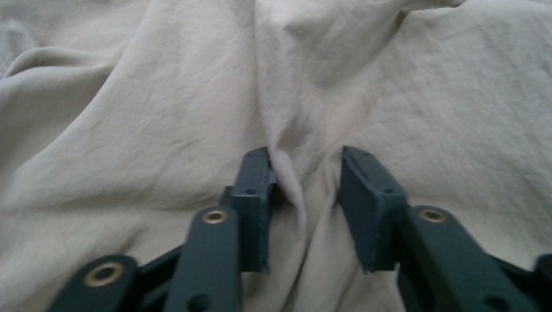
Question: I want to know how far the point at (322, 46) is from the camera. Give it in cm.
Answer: About 10.5cm

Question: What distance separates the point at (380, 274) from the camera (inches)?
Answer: About 3.3in

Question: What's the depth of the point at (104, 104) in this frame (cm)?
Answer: About 10.0cm

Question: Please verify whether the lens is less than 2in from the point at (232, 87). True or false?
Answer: False

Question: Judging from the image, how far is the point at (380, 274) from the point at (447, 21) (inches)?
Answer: About 4.1in

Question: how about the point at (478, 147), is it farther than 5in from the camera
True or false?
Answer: False

